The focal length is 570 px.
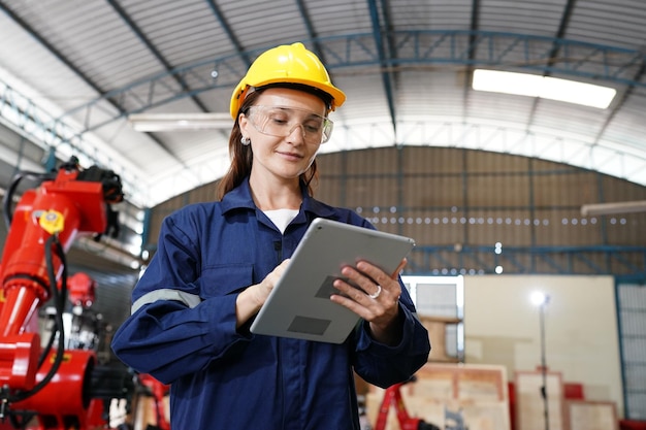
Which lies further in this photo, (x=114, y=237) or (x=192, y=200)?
(x=192, y=200)

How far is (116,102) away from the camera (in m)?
18.2

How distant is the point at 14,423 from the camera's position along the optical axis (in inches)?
145

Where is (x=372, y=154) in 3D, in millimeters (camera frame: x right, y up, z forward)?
(2041, 2535, 23625)

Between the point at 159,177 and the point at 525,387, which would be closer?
the point at 525,387

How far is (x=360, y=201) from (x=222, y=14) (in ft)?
34.3

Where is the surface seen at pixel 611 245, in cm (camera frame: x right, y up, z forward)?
(1071, -115, 2106)

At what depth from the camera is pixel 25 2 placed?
13.2 metres

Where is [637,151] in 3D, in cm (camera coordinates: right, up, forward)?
(1147, 233, 2070)

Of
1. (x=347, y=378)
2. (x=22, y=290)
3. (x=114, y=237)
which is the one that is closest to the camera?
(x=347, y=378)

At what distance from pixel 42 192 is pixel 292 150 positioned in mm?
2424

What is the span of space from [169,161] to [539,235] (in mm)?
14780

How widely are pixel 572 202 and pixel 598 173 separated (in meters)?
1.52

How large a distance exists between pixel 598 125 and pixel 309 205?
808 inches

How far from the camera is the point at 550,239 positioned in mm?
21688

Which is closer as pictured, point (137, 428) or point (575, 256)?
point (137, 428)

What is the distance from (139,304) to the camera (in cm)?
176

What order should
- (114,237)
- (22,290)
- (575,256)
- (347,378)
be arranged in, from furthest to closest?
1. (575,256)
2. (114,237)
3. (22,290)
4. (347,378)

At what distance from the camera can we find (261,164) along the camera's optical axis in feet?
6.75

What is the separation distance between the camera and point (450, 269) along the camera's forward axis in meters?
21.9

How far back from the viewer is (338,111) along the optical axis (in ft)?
71.3

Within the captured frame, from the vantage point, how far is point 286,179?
2.08 metres

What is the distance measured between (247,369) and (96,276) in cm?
2058
